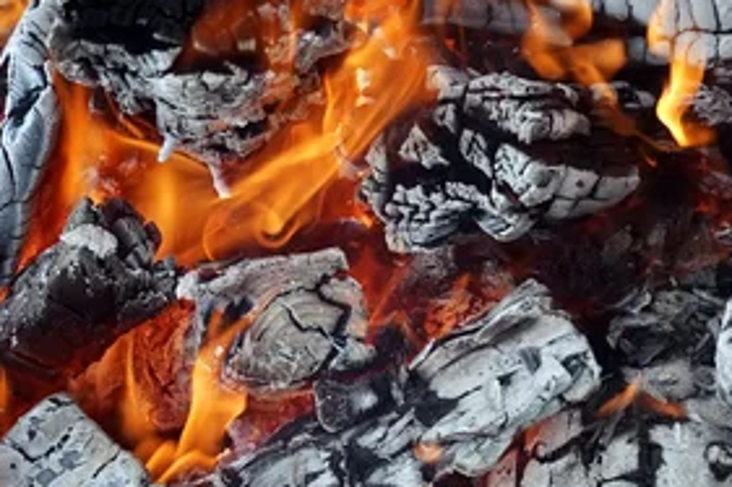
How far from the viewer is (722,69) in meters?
2.58

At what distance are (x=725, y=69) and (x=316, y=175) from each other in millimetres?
640

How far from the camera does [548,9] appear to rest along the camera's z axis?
2561 mm

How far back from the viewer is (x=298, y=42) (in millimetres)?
2495

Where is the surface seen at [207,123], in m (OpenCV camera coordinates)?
(-0.23, -0.17, 2.53)

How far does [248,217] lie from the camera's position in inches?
111

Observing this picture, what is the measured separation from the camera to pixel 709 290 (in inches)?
106

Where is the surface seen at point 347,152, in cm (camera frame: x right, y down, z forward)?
(-3, -14, 264)

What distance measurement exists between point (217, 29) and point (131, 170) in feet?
1.43

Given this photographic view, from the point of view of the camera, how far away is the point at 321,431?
256cm

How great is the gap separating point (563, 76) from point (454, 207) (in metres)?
0.25

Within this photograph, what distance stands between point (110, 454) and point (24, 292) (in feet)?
0.92

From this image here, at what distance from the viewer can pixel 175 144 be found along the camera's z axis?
2.60 meters

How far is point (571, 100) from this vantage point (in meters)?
2.52

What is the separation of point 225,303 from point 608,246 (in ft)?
1.93

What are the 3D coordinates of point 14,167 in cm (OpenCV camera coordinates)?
(-52, -11, 264)

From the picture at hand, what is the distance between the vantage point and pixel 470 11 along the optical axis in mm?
2568

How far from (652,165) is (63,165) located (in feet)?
2.93
